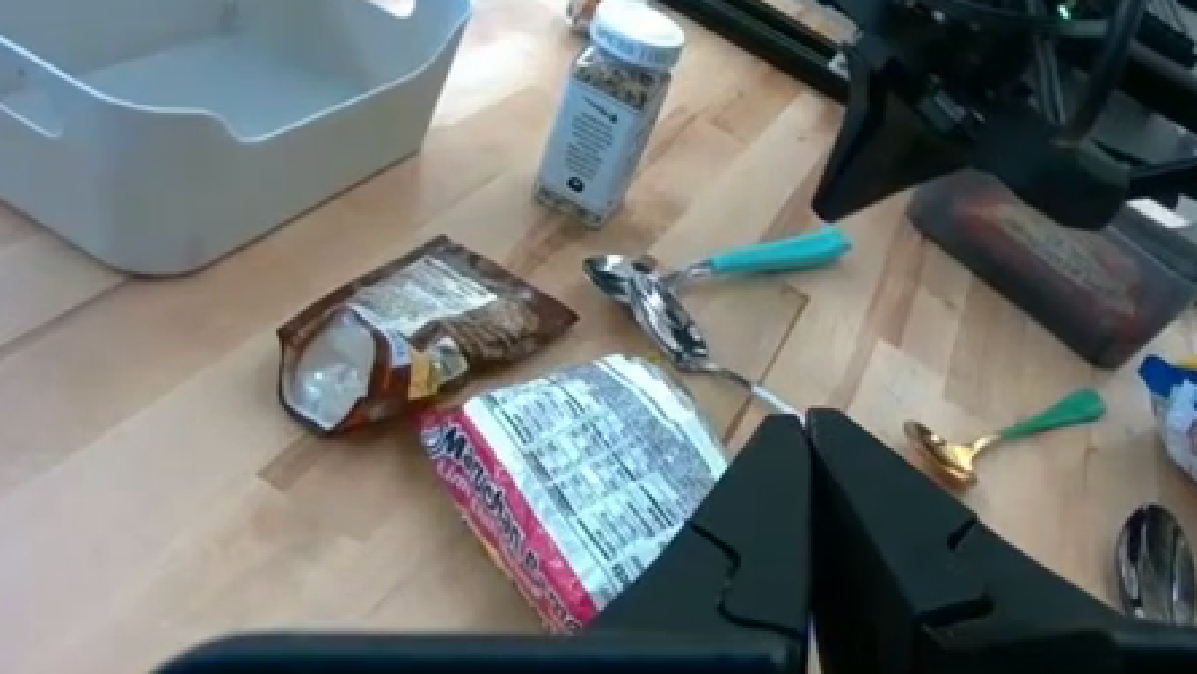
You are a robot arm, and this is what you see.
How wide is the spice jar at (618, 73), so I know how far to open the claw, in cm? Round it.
Maybe 5 cm.

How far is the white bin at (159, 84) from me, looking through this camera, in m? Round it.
About 0.41 m.

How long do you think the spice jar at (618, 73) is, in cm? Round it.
11 cm end to end.

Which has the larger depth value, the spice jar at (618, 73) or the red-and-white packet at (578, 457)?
The spice jar, it's more distant.

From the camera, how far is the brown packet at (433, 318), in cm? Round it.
It's about 35 cm away.

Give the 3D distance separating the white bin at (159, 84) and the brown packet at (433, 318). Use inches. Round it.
Around 8 in, point to point.

